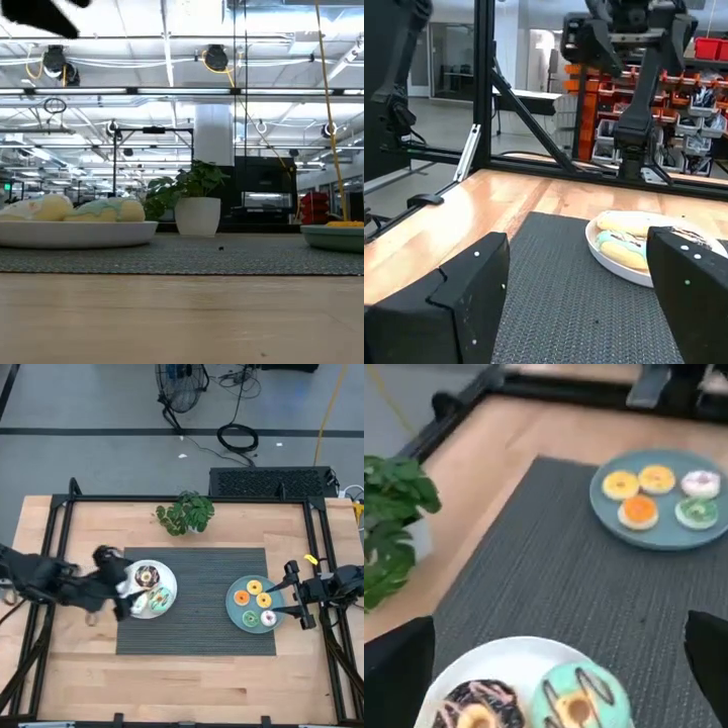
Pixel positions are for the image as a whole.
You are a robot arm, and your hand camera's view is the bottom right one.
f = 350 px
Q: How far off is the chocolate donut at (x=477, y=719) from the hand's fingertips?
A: 0.230 m
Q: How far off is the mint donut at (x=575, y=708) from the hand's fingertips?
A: 0.212 m
